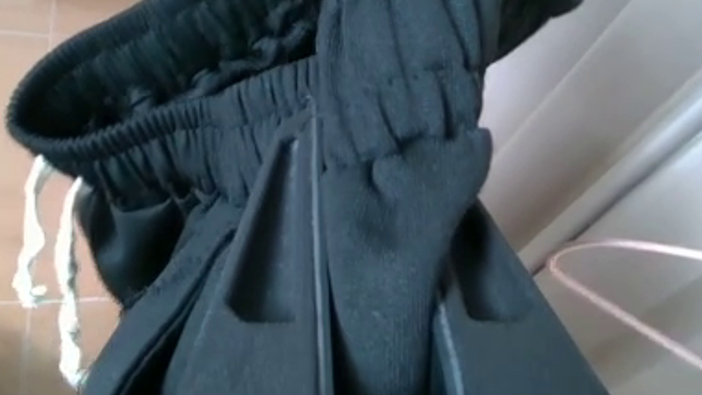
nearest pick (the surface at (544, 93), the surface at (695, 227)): The surface at (695, 227).
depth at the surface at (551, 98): 0.96 m.
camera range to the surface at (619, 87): 0.85 m.
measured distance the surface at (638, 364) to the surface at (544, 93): 0.42 m.
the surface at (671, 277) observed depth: 0.80 m.
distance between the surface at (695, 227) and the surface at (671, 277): 0.08 m.
